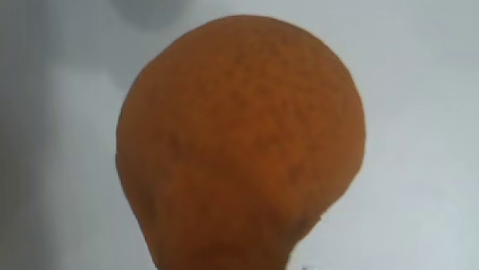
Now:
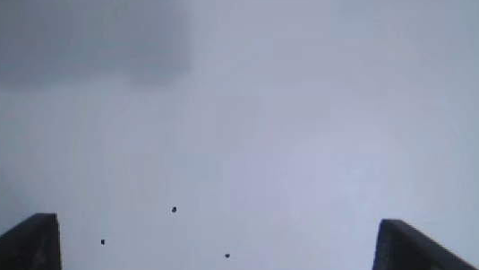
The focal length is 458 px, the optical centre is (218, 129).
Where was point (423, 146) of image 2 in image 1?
out of view
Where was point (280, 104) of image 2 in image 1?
[436, 154]
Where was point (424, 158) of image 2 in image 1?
out of view
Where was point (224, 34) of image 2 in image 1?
[395, 90]
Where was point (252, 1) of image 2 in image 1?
[423, 66]
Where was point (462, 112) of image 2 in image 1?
out of view
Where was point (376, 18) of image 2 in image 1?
out of view
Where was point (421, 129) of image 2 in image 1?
out of view
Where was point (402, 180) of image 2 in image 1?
out of view
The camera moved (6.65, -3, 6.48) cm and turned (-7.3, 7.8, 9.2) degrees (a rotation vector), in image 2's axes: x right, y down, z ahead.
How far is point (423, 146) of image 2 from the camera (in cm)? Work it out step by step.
Same point in image 1: out of view, so can't triangulate
Depth by eye ≈ 27.4 cm
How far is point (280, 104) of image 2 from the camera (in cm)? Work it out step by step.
Same point in image 1: (436, 154)
Lens distortion: small
Corrected for the turn = (436, 154) rotated by (7.3, -7.8, -9.2) degrees = (361, 67)
Shift in x = 361 - 280 = 81 px
Pixels from centre = 361 - 218 = 143 px
Depth = (focal length * move right - pixels from centre * move ahead) / shift = (458 * 6.65 - 143 * 6.48) / 81 = (3045.7 - 926.64) / 81 = 2119.06 / 81 = 26.2 cm
